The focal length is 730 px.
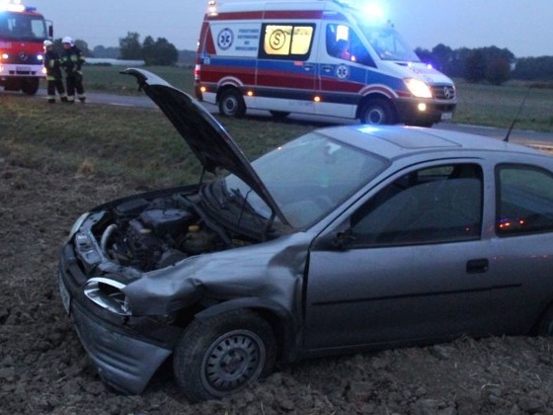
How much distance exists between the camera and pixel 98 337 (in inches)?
152

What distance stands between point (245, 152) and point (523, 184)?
697cm

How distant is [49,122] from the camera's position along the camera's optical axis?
1450 cm

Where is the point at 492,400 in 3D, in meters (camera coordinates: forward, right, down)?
(4.00, 1.16, 1.04)

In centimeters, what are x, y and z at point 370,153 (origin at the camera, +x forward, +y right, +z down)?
(465, 60, -34)

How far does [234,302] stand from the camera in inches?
152

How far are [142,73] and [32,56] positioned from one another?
17246 mm

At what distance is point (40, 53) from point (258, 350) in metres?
18.7

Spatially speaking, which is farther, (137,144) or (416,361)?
(137,144)

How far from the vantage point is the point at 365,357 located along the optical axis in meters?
4.47

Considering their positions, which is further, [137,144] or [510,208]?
[137,144]

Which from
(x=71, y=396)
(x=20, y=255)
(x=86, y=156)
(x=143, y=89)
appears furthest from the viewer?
(x=86, y=156)

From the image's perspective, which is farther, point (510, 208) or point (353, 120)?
point (353, 120)

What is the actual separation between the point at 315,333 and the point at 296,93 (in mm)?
11479

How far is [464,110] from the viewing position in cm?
2889

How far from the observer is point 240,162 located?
4224 mm

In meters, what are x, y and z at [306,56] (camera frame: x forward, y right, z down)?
(14.91, 0.62, -3.09)

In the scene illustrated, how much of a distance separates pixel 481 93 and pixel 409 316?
49797 millimetres

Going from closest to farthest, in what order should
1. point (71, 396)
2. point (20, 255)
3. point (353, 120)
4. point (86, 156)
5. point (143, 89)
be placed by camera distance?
point (71, 396) → point (143, 89) → point (20, 255) → point (86, 156) → point (353, 120)

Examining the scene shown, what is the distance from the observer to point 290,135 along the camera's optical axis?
1310 centimetres

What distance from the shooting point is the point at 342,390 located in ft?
13.6

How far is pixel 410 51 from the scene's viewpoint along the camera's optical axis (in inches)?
589

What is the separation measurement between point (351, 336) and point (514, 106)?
34292 millimetres
